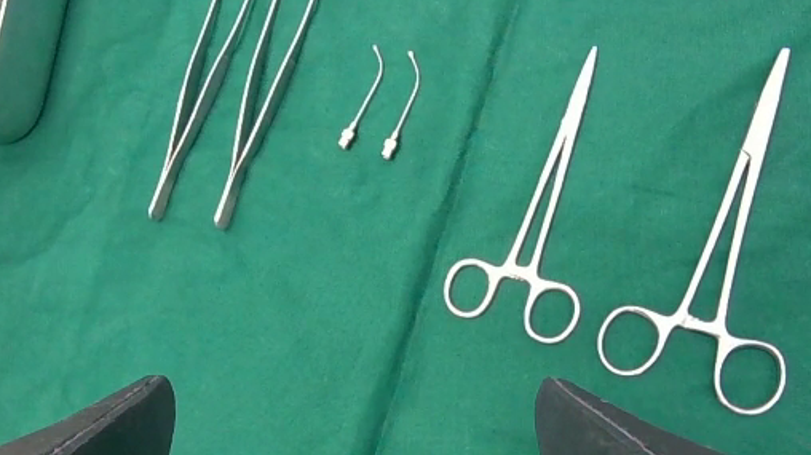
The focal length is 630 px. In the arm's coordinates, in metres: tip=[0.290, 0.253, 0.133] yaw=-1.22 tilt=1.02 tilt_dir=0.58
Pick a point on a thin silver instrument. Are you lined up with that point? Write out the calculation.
Thin silver instrument: pixel (752, 152)
Spot straight below the gripper: (452, 377)
Offset right in the image ≈ 0.118 m
Offset up in the image ≈ 0.088 m
Image right, in the arm's axes = (cos(yaw), sin(yaw)) = (cos(-1.22), sin(-1.22)) = (0.344, -0.939)
Image up, in the arm's axes = (-sin(yaw), cos(yaw)) = (0.939, 0.344)
Move = offset right × image right + offset up × image up = 0.118 × (0.344, -0.939) + 0.088 × (0.939, 0.344) = (0.123, -0.081) m
Goal = tip + move = (0.290, 0.253) + (0.123, -0.081) = (0.413, 0.172) m
Distance to move = √(0.123² + (-0.081)²) = 0.147 m
Lined up (within 0.02 m)? 0.147 ≥ 0.02, so no
